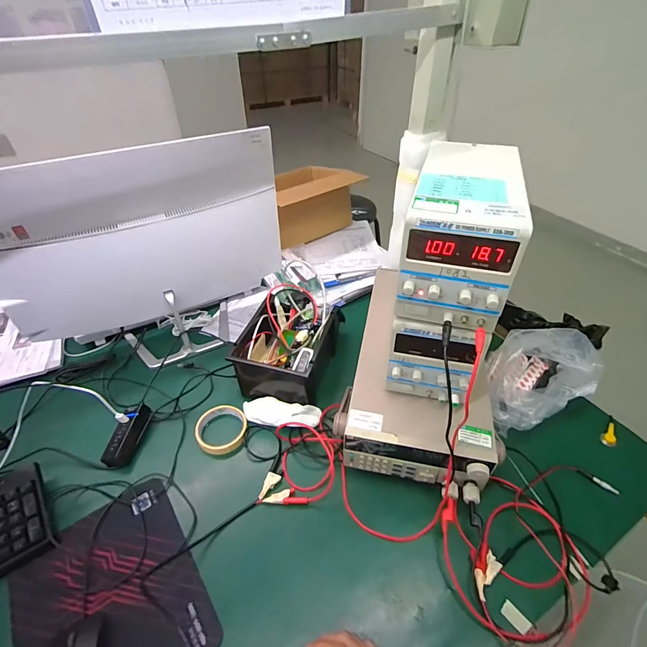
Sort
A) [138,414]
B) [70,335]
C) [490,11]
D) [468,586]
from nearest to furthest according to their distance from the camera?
[468,586] → [490,11] → [138,414] → [70,335]

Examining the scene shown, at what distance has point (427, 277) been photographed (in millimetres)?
439

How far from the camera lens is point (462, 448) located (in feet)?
1.743

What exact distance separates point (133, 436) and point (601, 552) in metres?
0.741

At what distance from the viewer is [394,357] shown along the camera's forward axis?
53.9cm

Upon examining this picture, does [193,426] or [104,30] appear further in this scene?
[193,426]

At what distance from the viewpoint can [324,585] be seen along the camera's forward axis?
49.6cm

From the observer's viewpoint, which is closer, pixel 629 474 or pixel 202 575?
pixel 202 575

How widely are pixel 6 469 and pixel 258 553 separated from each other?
17.90 inches

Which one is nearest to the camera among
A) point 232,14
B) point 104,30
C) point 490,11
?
point 104,30

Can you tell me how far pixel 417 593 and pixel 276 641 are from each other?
0.186 meters

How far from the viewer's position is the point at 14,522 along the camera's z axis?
536 mm

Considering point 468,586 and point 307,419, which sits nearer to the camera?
point 468,586

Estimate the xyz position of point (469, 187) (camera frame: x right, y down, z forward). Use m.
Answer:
(0.174, -0.162, 0.443)

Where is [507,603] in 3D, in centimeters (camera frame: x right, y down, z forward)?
(23.6, 36.0, 47.7)

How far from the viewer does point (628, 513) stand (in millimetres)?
551

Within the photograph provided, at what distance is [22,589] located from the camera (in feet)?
1.680

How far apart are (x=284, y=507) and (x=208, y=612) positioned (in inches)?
6.13

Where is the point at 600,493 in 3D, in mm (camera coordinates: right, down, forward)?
(431, 264, 578)

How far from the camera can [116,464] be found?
0.618m

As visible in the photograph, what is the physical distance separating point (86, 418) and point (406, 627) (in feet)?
2.133

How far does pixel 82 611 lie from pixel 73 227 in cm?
60.2

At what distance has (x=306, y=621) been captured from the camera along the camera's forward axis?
46.6 cm
